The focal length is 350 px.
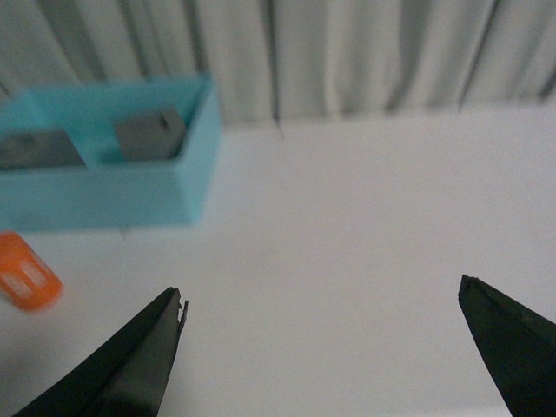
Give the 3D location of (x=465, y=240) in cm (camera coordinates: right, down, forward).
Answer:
(22.4, 3.3, 41.3)

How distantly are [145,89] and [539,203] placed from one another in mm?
584

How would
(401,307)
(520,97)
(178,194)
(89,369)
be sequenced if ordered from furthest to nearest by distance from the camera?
1. (520,97)
2. (178,194)
3. (401,307)
4. (89,369)

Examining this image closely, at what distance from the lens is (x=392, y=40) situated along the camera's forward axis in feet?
1.72

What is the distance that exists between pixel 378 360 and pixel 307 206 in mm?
222

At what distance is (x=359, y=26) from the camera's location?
19.83 inches

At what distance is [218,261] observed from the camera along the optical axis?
0.41 metres

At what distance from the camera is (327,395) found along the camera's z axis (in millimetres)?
294

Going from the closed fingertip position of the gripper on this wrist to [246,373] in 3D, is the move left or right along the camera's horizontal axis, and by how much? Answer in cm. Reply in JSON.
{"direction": "left", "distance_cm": 3.7}

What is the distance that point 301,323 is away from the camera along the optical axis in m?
0.35

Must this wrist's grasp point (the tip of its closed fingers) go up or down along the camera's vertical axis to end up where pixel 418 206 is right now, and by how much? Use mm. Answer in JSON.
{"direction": "up", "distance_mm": 31}

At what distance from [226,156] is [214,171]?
0.142ft

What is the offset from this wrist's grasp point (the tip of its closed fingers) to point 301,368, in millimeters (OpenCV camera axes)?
(13, 119, 212)

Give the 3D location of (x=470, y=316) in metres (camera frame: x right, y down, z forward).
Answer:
(0.054, 0.030, 0.097)

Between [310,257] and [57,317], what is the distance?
0.930 ft

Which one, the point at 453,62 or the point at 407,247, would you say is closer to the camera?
the point at 407,247

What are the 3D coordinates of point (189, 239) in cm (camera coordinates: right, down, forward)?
(-11.3, 3.4, 44.0)

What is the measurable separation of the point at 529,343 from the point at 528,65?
63.6 cm

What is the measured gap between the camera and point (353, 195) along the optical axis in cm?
48.3

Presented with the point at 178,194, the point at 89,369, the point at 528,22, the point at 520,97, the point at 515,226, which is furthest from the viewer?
the point at 520,97

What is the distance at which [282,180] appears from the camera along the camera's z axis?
0.52 m

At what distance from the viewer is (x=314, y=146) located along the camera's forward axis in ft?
1.92

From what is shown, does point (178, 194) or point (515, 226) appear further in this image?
point (515, 226)

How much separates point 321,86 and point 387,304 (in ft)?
1.20

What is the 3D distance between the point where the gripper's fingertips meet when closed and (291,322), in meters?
0.26

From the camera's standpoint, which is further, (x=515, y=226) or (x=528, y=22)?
(x=528, y=22)

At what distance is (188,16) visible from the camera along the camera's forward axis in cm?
48.4
